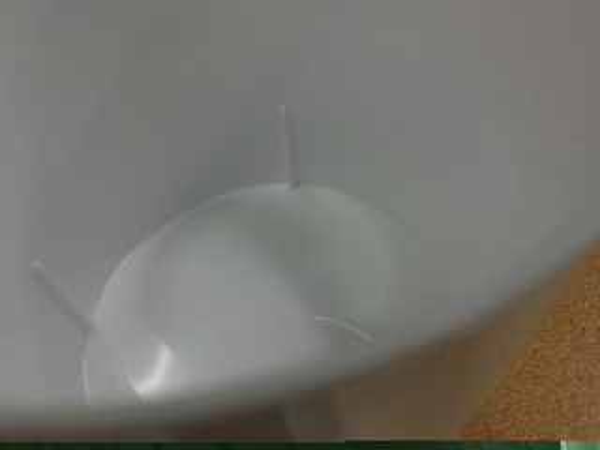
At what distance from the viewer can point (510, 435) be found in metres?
0.337

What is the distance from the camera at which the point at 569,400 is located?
0.352m

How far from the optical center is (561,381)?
361mm

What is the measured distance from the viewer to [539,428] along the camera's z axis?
0.340 m

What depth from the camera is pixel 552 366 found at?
1.206ft

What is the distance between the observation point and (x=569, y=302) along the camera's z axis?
39.7 cm

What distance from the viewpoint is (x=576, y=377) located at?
36.2cm

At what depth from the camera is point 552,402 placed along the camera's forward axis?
351 mm

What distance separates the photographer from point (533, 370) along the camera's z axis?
366mm
